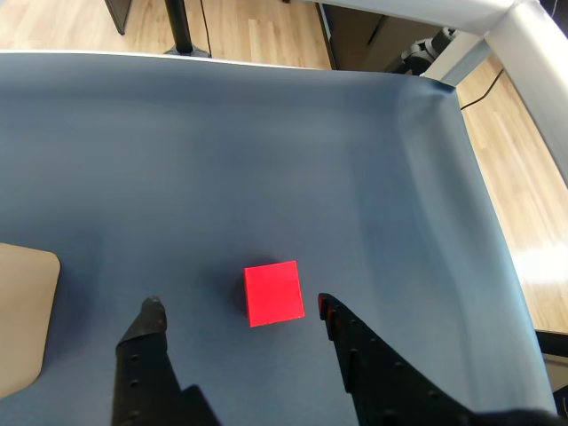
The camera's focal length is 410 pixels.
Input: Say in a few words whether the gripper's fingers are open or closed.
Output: Open, holding nothing
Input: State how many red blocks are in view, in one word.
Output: One
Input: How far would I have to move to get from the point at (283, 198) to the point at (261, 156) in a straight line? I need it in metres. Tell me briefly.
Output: It's about 0.033 m.
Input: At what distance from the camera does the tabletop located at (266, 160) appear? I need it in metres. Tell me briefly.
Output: It's roughly 0.277 m from the lens.
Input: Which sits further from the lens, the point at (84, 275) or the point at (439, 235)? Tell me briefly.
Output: The point at (439, 235) is further.
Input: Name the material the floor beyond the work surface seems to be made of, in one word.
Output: Wood
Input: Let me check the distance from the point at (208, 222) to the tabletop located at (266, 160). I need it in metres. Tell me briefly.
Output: About 0.062 m, straight-line.
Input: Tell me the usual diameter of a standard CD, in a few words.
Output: About 12 centimetres
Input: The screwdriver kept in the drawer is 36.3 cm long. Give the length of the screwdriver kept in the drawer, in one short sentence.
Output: The screwdriver is 36.3 cm long.
